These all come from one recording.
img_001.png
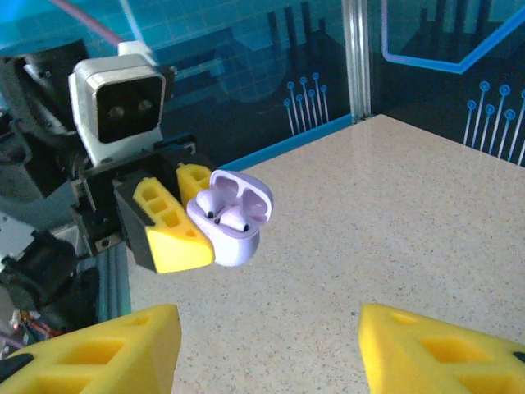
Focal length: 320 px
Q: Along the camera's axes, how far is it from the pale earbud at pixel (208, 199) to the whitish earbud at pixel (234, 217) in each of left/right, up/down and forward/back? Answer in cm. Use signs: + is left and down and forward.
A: [-1.5, 1.0, -0.9]
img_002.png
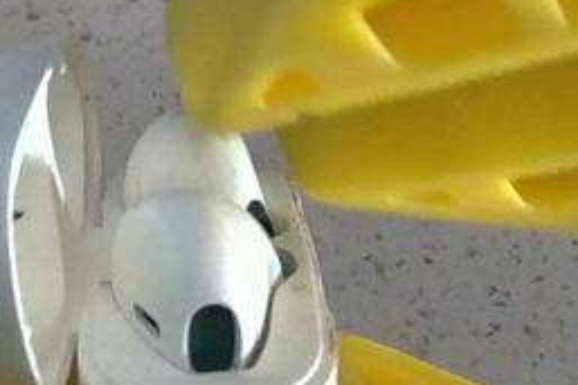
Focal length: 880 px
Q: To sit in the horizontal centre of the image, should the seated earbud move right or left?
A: right
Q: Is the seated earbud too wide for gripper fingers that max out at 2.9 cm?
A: no
